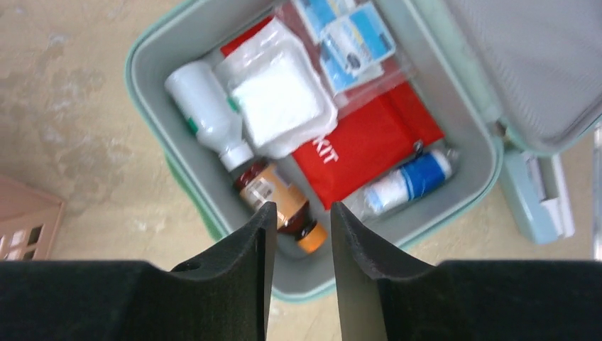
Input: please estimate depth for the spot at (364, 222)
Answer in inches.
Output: 12.1 in
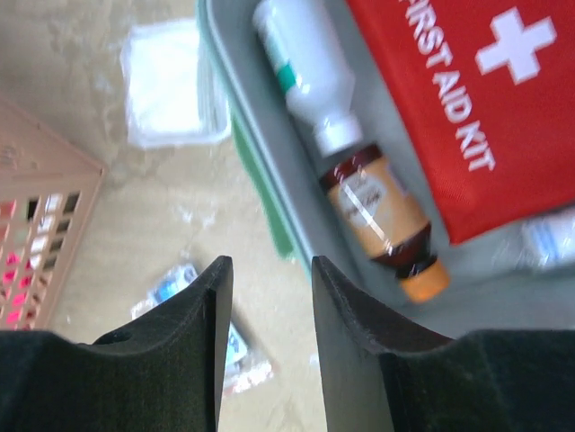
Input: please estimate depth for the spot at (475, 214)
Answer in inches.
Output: 9.4 in
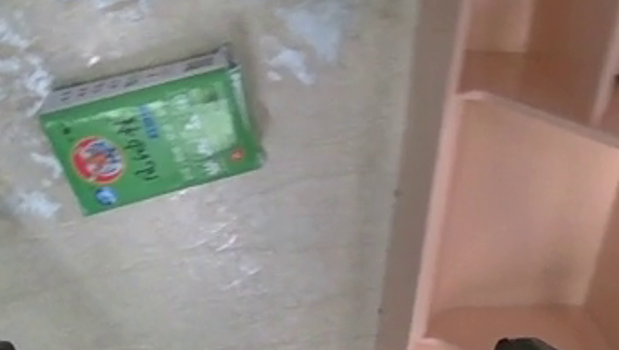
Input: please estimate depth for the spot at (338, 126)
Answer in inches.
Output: 9.6 in
